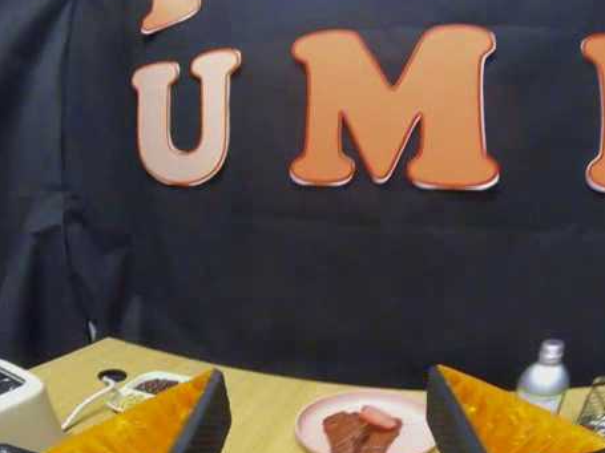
Quick one: the spot at <577, 100> or the spot at <319, 19>, which is farther out from the camera? -> The spot at <319, 19>
Depth-wise, which is further back, the spot at <79, 214> or the spot at <569, 363>? -> The spot at <79, 214>
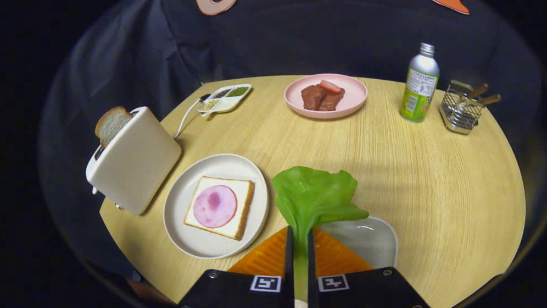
Quick one: the counter at <428, 169> or the grey tray at <370, 238>, which is farther out from the camera? -> The counter
Depth-wise, which is further back, the bottle at <420, 83> or the small divided dish at <225, 98>? -> The small divided dish
